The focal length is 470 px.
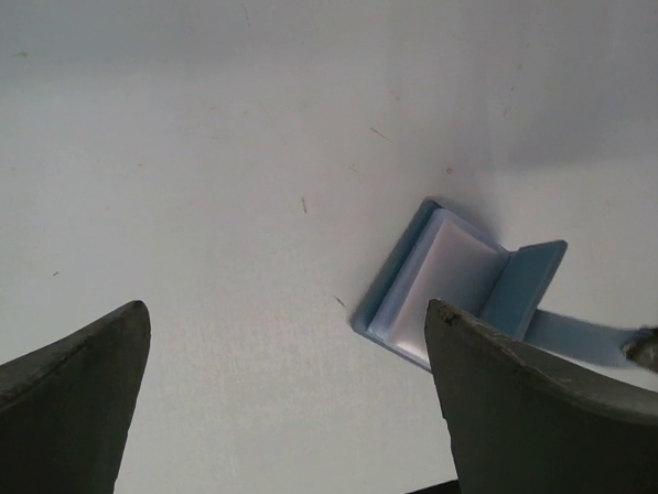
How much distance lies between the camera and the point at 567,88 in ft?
1.155

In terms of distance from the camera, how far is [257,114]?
11.13 inches

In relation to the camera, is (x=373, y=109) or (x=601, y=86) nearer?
(x=373, y=109)

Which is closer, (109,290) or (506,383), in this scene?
(506,383)

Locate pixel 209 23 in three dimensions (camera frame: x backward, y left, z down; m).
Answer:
(-0.265, 0.068, -0.127)

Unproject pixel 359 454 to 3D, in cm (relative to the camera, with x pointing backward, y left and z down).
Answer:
(-35.3, -2.2, 15.5)

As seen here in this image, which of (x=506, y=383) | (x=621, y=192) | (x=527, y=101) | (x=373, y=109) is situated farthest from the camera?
(x=621, y=192)

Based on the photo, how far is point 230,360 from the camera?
0.306 m

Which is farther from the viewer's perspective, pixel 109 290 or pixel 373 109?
pixel 373 109

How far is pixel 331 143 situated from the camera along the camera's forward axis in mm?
301

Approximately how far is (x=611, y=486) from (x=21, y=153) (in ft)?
0.933

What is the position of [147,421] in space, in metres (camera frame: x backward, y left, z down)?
(-0.295, 0.118, 0.113)

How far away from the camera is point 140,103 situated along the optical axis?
260 mm

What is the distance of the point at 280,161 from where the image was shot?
0.293 m

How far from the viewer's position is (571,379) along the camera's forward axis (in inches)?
3.44

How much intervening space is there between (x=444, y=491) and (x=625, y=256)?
0.240m

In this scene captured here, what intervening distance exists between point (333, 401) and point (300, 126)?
0.628ft

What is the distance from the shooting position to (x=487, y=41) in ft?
1.065

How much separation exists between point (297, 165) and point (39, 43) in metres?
0.156

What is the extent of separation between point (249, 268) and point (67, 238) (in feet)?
0.355

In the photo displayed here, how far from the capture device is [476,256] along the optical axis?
0.345 m

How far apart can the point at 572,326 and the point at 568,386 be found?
18.8cm

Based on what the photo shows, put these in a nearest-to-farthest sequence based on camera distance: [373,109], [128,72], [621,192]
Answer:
[128,72] < [373,109] < [621,192]
